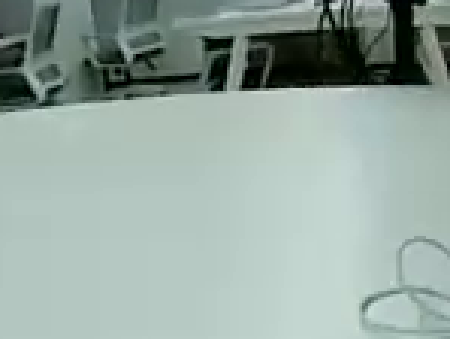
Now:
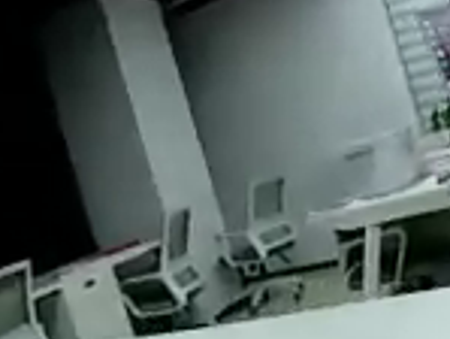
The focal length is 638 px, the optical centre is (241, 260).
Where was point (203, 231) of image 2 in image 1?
[72, 30]
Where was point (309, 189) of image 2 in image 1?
out of view
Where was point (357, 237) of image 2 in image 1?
[224, 47]
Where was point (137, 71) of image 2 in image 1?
out of view
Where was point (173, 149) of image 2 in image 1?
out of view
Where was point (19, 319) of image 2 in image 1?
out of view
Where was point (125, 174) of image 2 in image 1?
out of view
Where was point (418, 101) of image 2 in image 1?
out of view
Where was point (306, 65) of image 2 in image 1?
out of view
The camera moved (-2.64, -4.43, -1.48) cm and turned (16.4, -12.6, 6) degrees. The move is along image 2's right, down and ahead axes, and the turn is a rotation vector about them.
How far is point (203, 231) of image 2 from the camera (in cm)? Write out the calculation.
Same point in image 1: (72, 30)
Lens distortion: too large to triangulate
Estimated depth ≈ 432.7 cm
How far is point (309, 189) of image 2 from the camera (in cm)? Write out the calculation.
Same point in image 1: out of view, so can't triangulate
Estimated depth ≈ 481.3 cm
